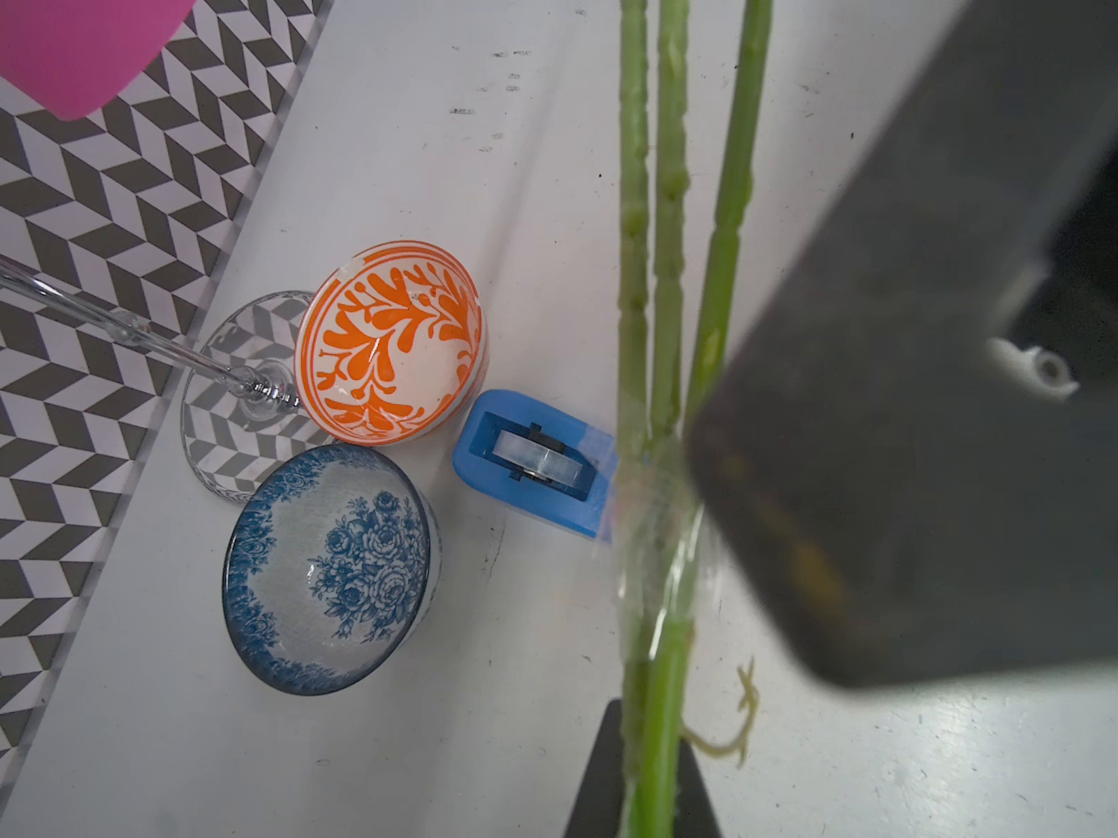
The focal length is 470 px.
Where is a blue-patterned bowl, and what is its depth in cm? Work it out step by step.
Position in the image: (332, 565)
Edges: (250, 498), (403, 643)
Size in pixels = sqrt((403 - 250)^2 + (643 - 498)^2) = 211 px
Real size: about 11.8 cm
Distance from the camera = focal length * real size / size in pixels = 470 * 11.8 / 211 = 26.3 cm
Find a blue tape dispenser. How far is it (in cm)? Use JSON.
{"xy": [531, 465], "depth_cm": 24.5}
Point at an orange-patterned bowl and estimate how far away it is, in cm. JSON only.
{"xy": [390, 340], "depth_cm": 29.1}
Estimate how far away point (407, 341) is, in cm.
29.2
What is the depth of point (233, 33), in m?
0.38
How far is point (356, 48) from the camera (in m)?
0.40
